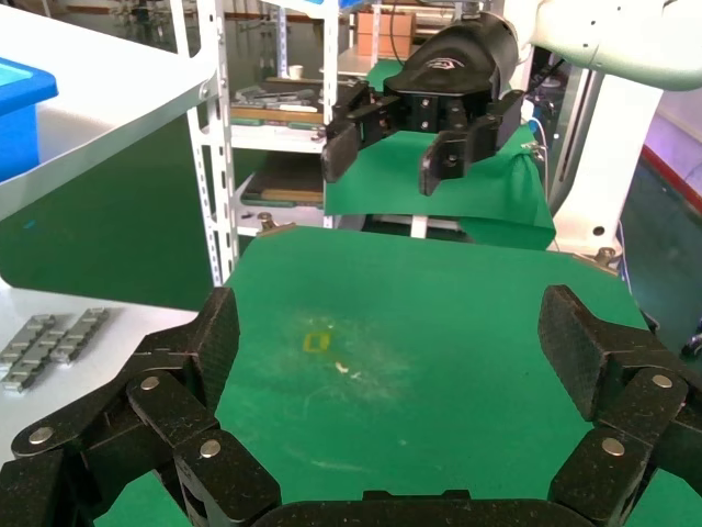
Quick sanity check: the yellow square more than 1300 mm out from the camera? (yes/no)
no
